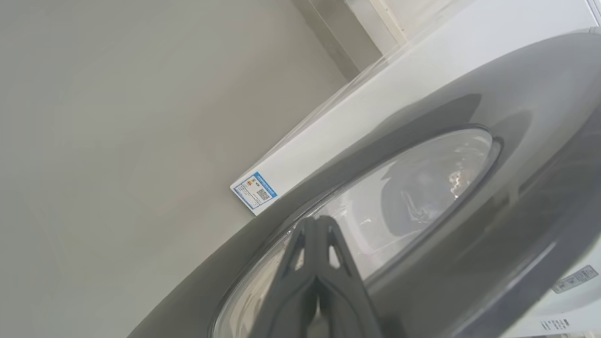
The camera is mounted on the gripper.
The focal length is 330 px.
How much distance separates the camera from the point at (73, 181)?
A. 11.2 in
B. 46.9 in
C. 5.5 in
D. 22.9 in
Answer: D
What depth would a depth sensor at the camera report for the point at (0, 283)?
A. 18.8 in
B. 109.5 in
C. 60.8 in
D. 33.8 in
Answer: A
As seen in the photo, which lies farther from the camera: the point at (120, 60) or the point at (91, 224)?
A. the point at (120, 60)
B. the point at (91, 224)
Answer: A
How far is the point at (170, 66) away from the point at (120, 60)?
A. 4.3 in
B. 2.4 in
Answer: A
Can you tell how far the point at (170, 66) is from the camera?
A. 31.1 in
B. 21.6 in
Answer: A
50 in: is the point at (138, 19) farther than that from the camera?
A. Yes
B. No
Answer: B
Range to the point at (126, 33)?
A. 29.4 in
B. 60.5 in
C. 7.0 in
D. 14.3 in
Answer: A
